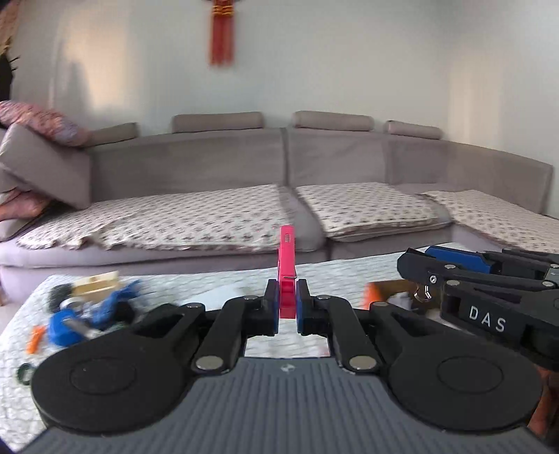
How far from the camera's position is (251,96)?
1.32 m

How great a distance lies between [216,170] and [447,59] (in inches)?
77.59

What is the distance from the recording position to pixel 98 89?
1.07m

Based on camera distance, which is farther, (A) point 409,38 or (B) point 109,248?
(A) point 409,38

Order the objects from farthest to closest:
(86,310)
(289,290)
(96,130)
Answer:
(96,130), (86,310), (289,290)

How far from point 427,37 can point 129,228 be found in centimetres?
225.1

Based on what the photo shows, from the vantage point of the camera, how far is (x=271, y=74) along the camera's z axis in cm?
130.6

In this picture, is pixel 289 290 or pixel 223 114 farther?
pixel 223 114

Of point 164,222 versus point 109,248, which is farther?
point 164,222

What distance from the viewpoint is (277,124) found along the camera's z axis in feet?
4.63

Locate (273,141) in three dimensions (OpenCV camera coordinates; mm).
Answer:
(-86, -440, 1351)

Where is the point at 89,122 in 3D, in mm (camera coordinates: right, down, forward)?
(-1169, -598, 1113)

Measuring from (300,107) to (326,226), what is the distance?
860mm

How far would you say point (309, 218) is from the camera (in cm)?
90.5

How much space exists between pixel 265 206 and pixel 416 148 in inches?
48.18

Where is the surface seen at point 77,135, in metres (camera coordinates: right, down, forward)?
(-1.006, -0.422, 0.884)

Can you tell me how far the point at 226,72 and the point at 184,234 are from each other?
3.300 feet

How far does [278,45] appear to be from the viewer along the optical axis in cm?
125.1

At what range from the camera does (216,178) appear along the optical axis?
1.32 m

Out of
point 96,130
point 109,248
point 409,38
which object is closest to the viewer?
point 109,248

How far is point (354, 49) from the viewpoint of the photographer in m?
1.35

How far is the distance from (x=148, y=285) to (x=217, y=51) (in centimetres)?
130.5

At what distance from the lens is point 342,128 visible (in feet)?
4.76
